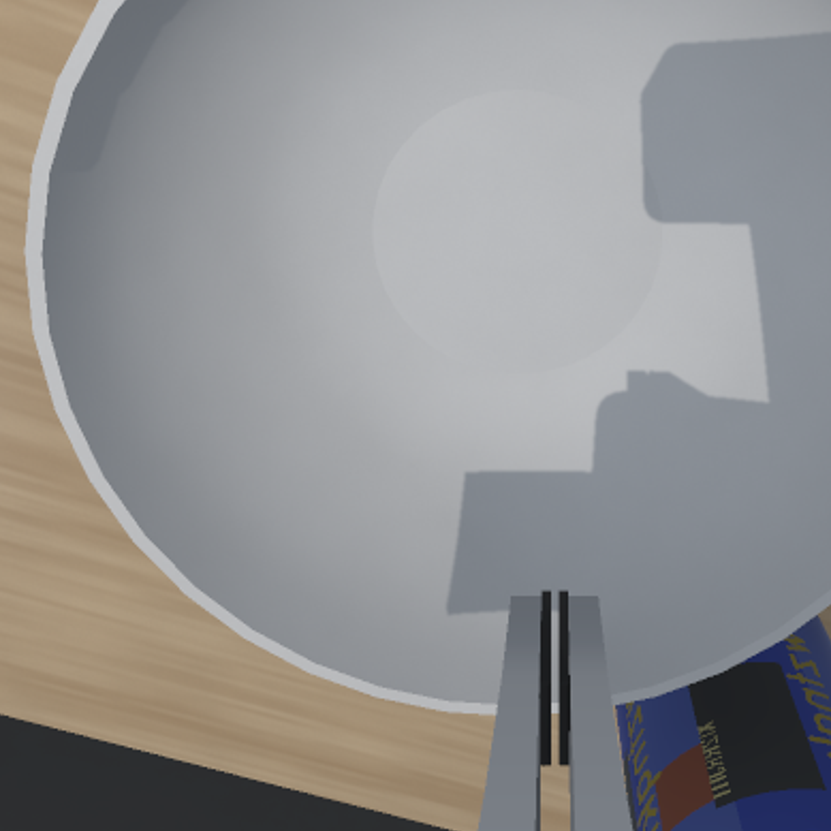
To line the gripper up with the can at [770, 791], it should move 4.7cm to the right and 9.7cm down.
The approach depth from the fingertips to the bowl at [513, 268] is about 16.0cm.
With respect to the gripper tips, the lateral displacement of the bowl at [513, 268] is 1.0cm to the left.
In the pointing direction, the distance still to close between the jaws and the can at [770, 791] is 8.3cm.
To point right at the point at [421, 802], I need to shift 4.2cm to the left and 18.2cm down.
As shown by the wrist cam, the gripper reaches the point at [409, 41] in aim by moving up.
In the pointing direction, the distance still to close between the jaws and the point at [421, 802] is 17.0cm.
